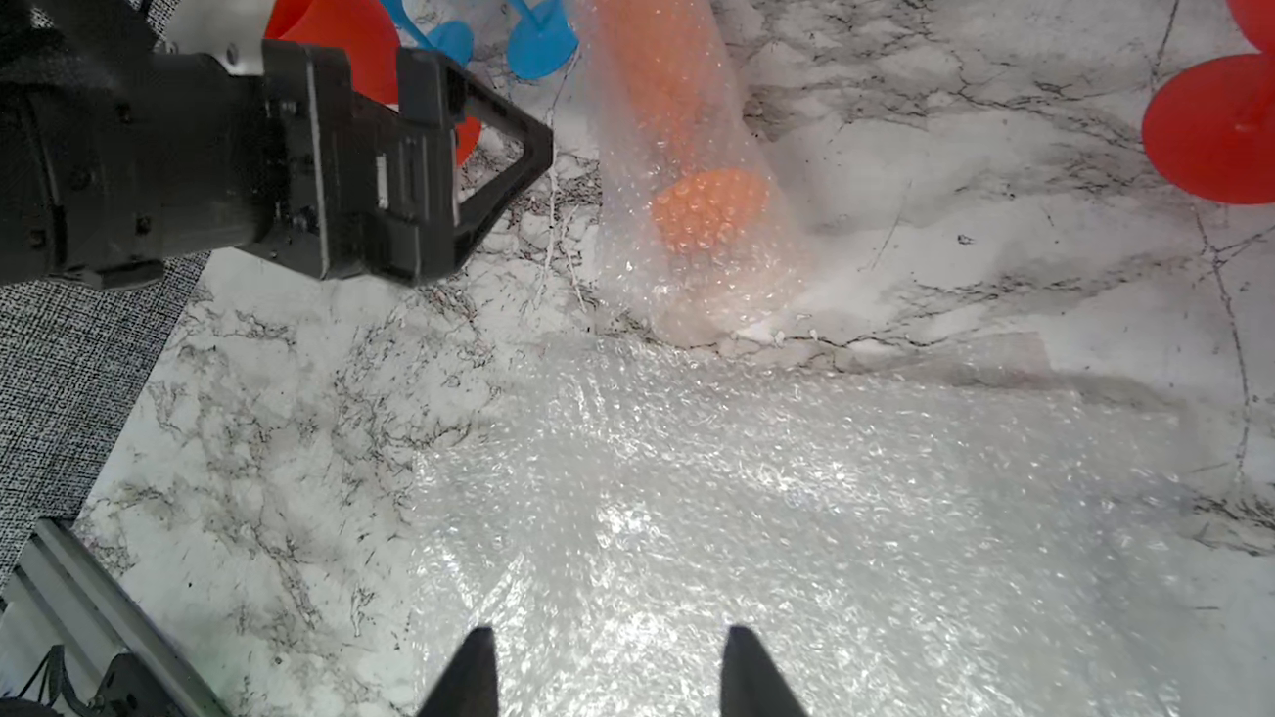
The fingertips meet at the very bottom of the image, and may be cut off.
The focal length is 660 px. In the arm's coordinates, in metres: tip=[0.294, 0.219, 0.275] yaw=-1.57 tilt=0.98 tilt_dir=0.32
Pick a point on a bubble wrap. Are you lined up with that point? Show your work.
Bubble wrap: at (923, 530)
Going straight down, the gripper lands at: (851, 647)
Gap right in the image ~ 0.040 m
Gap up in the image ~ 0.047 m
Image right, in the arm's axes = (cos(yaw), sin(yaw)) = (cos(-1.57), sin(-1.57)) = (0.001, -1.000)
Image up, in the arm's axes = (-sin(yaw), cos(yaw)) = (1.000, 0.001)
Move = gap right * image right + gap up * image up = 0.040 * (0.001, -1.000) + 0.047 * (1.000, 0.001) = (0.047, -0.040) m
Goal = tip + move = (0.294, 0.219) + (0.047, -0.040) = (0.341, 0.179) m
Length of the move = sqrt(0.047**2 + (-0.040)**2) = 0.062 m
Lined up (within 0.02 m)? 0.062 >= 0.02, so no
